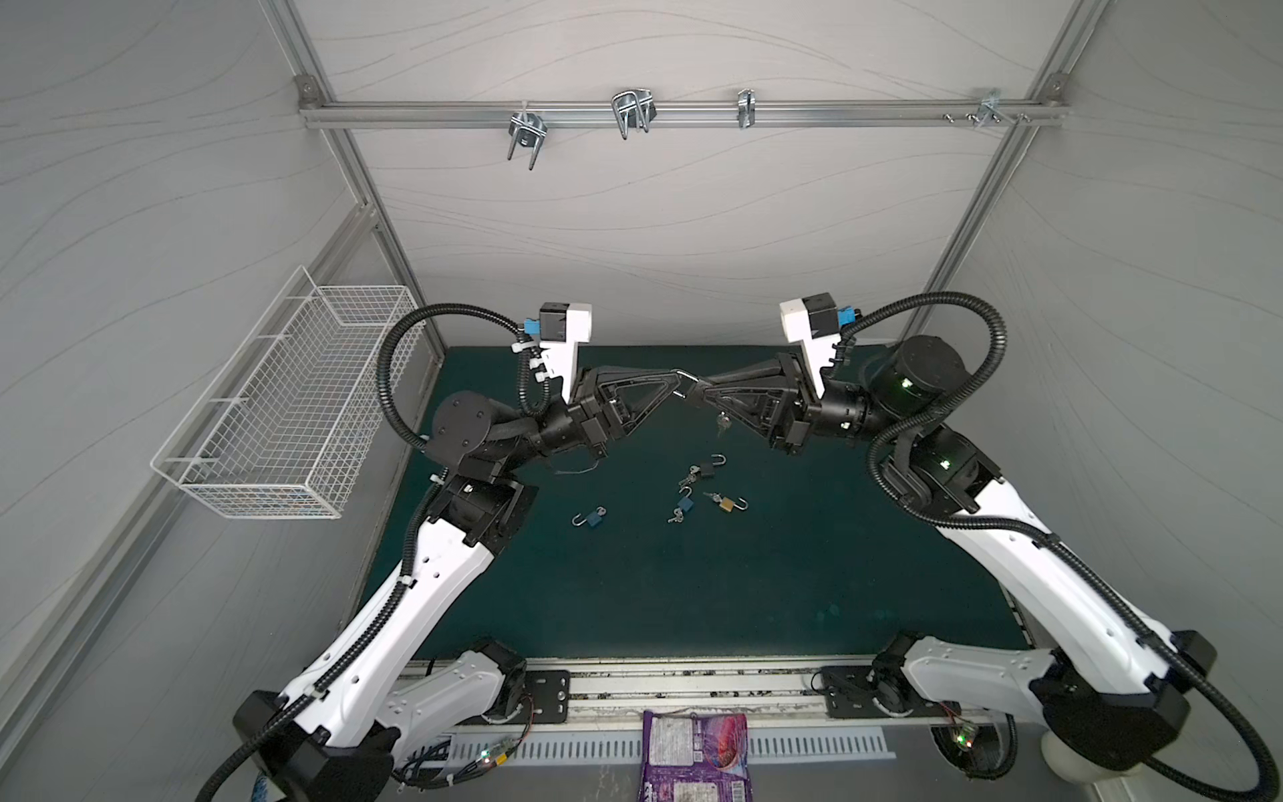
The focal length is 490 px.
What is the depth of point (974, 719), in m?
0.733
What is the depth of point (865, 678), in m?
0.763
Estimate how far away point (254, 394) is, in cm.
65.0
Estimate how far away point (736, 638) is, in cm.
80.1
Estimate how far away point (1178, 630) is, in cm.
40.8
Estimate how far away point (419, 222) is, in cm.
99.6
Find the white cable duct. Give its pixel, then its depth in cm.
(537, 750), 71.3 cm
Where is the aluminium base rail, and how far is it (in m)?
(601, 691), 0.765 m
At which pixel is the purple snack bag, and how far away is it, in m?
(680, 753), 0.688 m
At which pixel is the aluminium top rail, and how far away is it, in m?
(312, 111), 0.782 m
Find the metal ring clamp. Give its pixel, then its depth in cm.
(744, 108), 79.4 cm
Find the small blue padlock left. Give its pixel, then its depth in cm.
(578, 520), 93.9 cm
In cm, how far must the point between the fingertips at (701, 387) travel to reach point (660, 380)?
4.5
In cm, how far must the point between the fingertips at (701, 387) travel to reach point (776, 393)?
7.5
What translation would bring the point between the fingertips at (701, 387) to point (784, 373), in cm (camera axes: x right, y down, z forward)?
7.9, -1.4, -1.7
